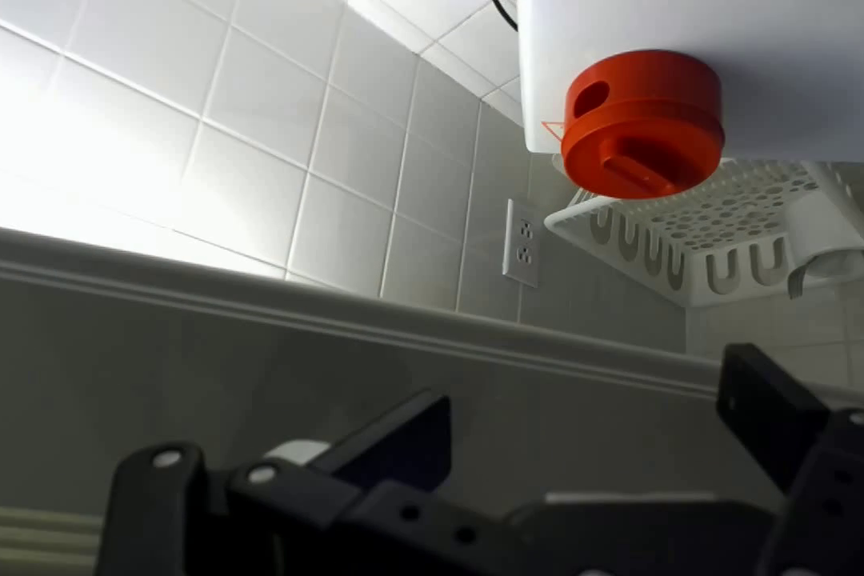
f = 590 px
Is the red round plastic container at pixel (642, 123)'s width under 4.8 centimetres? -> nope
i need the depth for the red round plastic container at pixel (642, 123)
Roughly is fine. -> 41 centimetres
